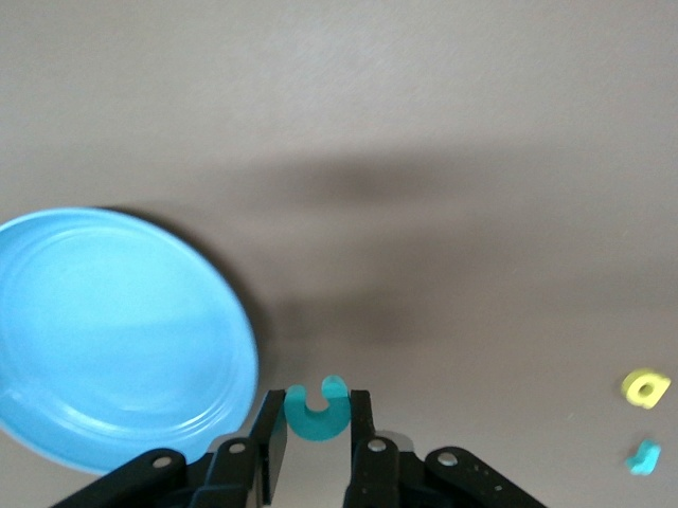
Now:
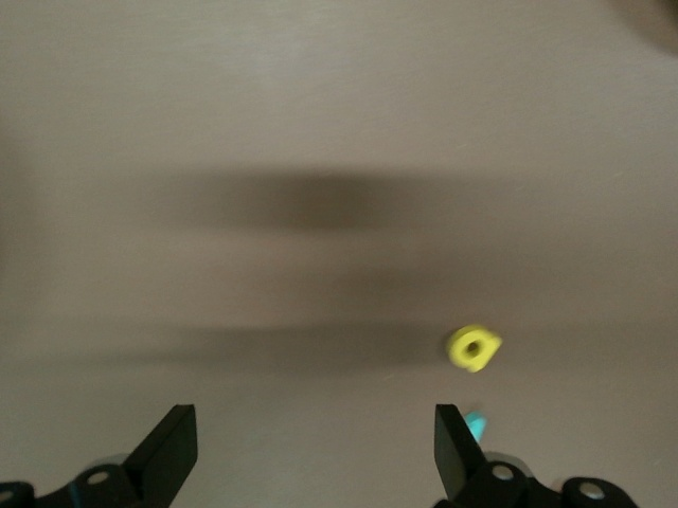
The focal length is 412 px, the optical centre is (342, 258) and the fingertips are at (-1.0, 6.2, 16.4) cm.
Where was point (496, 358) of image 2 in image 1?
[665, 395]
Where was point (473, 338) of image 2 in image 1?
[644, 381]
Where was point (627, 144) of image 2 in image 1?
out of view
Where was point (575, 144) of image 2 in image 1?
out of view
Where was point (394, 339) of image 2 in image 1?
[575, 385]
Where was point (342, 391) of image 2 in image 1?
[532, 429]
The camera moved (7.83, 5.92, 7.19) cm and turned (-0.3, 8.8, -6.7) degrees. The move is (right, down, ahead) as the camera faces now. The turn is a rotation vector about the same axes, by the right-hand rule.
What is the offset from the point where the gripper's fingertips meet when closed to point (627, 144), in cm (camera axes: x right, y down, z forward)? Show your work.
Same point in image 1: out of view, so can't triangulate
Depth ≈ 21.8 cm
Right of the camera ≈ 15.3 cm
Down from the camera ≈ -6.1 cm
Offset = (right, down, depth) - fingertips = (15.3, -6.1, 21.8) - (-1.0, 6.2, 16.4) = (16.3, -12.3, 5.4) cm
Would the fingertips close on that exact spot? no
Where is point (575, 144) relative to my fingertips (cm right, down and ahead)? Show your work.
Same point in image 1: out of view, so can't triangulate
Depth ≈ 21.6 cm
Right of the camera ≈ 12.4 cm
Down from the camera ≈ -6.1 cm
Offset = (right, down, depth) - fingertips = (12.4, -6.1, 21.6) - (-1.0, 6.2, 16.4) = (13.4, -12.3, 5.2) cm
Would the fingertips close on that exact spot? no
